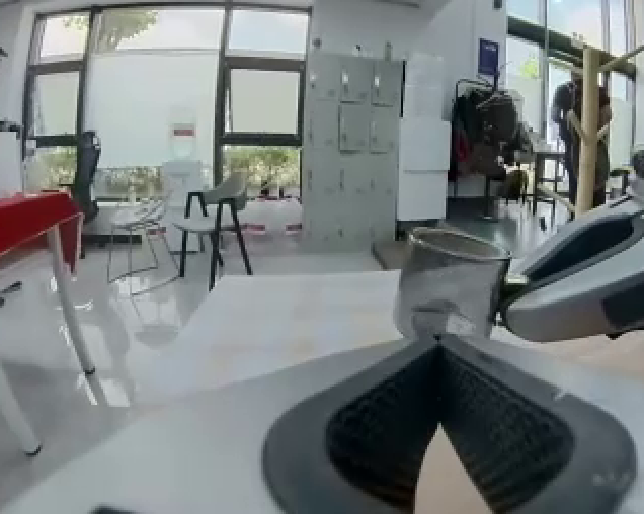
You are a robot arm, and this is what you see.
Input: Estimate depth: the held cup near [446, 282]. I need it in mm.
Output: 131 mm
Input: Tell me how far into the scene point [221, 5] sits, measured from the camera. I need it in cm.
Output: 284 cm
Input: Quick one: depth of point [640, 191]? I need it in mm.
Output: 108 mm
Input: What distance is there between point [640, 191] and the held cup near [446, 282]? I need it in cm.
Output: 13 cm
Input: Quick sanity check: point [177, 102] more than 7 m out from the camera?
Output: no
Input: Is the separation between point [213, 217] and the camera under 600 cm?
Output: yes
